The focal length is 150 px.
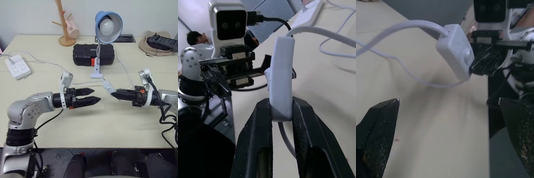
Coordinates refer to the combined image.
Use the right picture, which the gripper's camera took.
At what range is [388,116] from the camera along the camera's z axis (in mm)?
80

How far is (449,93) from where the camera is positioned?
359 millimetres

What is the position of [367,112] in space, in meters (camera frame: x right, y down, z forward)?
(-0.038, 0.012, 0.069)

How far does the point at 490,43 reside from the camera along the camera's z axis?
0.670 feet

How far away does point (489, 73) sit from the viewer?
187 mm

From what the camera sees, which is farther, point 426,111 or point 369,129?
point 426,111

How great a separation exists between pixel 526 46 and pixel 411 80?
0.718ft

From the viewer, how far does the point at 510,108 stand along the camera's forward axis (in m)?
0.09

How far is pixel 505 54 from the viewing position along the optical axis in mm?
205

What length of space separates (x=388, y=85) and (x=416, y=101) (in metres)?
0.06

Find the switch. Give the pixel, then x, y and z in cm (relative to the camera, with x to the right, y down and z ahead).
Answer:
[457, 49], at (1.0, -3.2, 12.0)

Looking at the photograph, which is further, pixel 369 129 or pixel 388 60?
pixel 388 60

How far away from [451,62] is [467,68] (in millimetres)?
23

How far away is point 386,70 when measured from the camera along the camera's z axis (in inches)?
11.41

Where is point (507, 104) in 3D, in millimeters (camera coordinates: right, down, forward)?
(39, 10, 94)

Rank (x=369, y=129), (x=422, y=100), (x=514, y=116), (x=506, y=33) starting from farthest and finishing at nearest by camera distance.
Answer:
(x=422, y=100), (x=506, y=33), (x=514, y=116), (x=369, y=129)

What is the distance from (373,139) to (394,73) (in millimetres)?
253

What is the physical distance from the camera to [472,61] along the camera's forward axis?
157 mm
